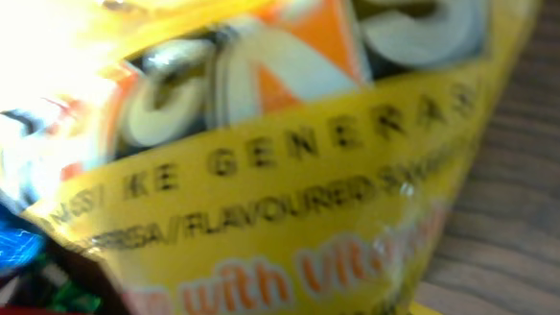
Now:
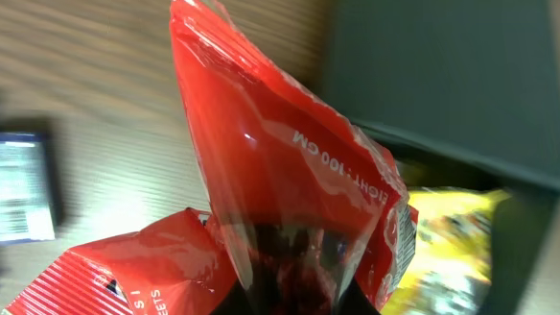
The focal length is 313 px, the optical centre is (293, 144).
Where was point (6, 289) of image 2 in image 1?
out of view
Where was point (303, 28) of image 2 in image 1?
out of view
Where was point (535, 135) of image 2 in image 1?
out of view
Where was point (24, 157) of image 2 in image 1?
out of view
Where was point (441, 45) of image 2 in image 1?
out of view
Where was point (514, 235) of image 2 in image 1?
out of view
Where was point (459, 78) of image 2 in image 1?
out of view
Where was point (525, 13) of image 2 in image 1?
out of view
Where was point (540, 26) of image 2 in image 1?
out of view
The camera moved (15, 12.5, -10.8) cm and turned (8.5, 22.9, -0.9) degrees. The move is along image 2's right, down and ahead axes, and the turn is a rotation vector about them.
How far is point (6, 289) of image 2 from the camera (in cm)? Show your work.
Match in image 1: out of view, so can't triangulate
Depth by eye ≈ 23.7 cm
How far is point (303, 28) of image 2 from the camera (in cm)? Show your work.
Match in image 1: out of view, so can't triangulate
Depth by eye ≈ 24.7 cm
